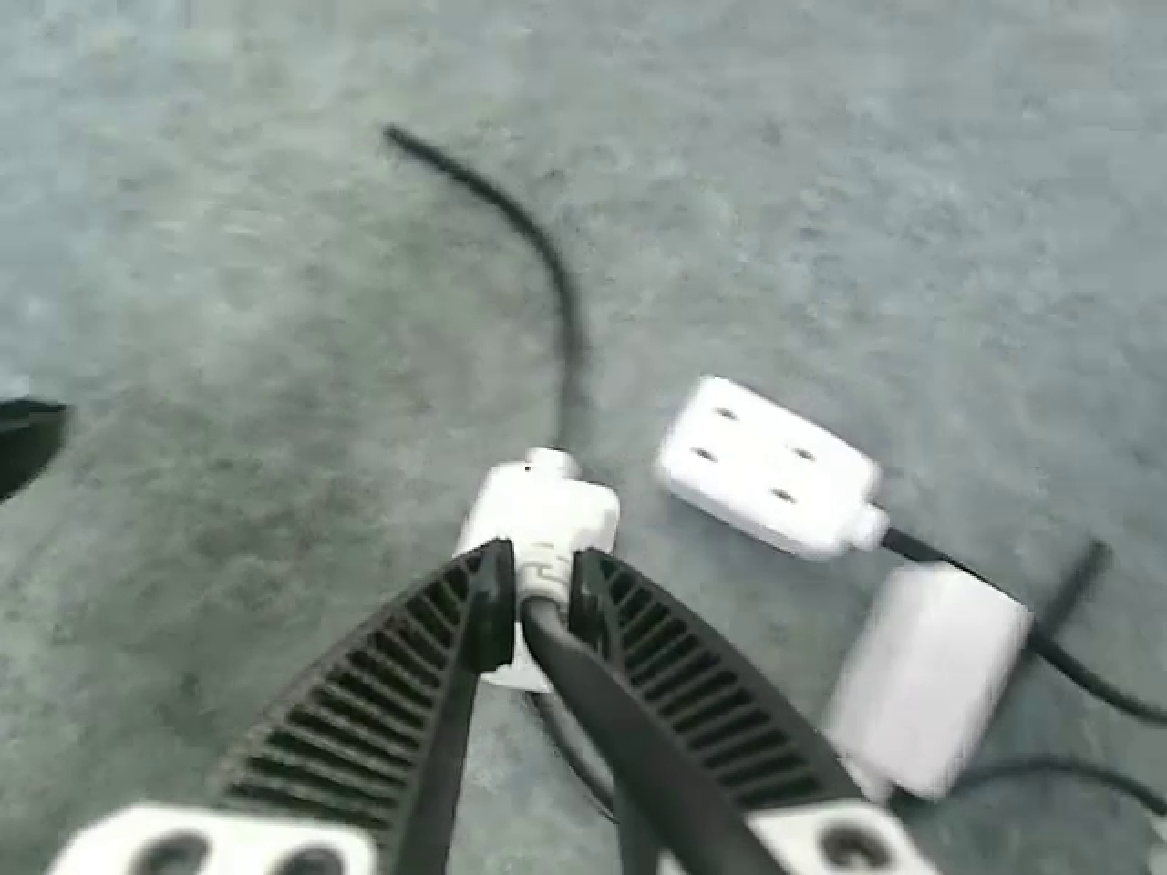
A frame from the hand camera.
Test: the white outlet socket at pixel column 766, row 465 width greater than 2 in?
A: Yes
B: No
B

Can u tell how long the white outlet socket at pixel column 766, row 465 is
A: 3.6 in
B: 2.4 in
B

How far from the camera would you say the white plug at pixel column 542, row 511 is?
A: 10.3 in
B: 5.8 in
B

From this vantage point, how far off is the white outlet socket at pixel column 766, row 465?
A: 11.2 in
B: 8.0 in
B

